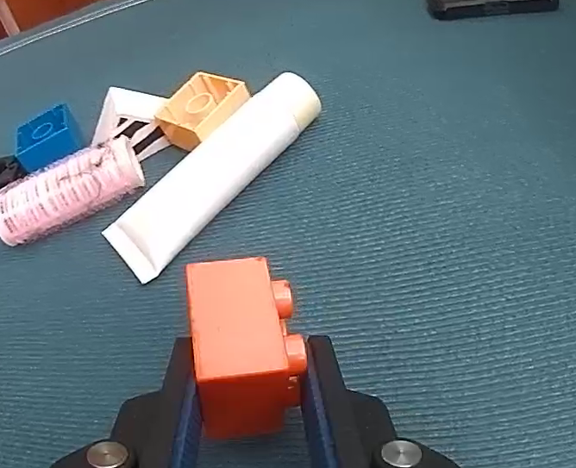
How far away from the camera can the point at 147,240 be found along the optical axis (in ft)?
0.64

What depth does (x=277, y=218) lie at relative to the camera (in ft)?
0.65

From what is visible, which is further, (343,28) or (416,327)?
(343,28)

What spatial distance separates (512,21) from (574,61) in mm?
52

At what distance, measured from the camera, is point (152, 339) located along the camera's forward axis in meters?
0.17

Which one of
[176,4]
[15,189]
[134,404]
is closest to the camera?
[134,404]

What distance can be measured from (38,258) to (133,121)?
76 mm

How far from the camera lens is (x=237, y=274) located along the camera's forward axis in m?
0.12

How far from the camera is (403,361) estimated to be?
0.14 m

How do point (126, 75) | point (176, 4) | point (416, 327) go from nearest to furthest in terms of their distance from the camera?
point (416, 327) < point (126, 75) < point (176, 4)

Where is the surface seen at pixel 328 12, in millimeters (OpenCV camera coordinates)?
(27, -141, 318)

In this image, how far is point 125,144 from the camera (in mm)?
215

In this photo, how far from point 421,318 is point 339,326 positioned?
0.081 feet

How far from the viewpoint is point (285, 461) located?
0.432 feet

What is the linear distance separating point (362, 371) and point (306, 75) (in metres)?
0.17

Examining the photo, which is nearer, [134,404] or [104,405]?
[134,404]

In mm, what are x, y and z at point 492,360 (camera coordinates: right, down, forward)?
(57, 35, 136)

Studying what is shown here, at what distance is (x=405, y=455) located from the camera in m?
0.08

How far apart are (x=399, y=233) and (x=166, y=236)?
0.08 metres

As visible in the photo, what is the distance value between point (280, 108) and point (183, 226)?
60 millimetres

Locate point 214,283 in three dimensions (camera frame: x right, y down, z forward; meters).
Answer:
(-0.016, 0.011, 0.117)

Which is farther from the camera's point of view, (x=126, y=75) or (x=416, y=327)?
(x=126, y=75)

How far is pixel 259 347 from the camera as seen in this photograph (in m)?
0.11
